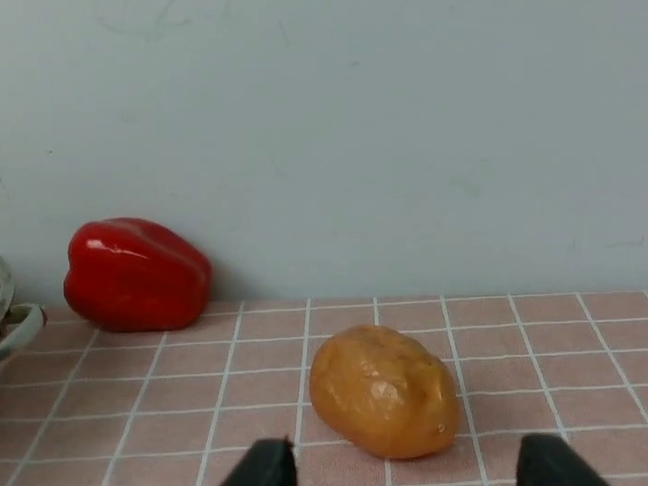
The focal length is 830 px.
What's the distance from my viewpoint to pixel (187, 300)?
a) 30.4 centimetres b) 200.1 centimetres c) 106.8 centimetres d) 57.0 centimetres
d
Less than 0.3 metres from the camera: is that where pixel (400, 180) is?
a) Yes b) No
b
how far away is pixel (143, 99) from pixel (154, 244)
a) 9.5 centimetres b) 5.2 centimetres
a
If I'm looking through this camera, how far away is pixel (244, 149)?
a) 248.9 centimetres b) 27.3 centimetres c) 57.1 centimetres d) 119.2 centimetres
c
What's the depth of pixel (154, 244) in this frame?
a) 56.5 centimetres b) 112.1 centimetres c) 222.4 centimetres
a
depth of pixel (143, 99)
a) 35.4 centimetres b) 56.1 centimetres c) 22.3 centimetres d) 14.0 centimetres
b
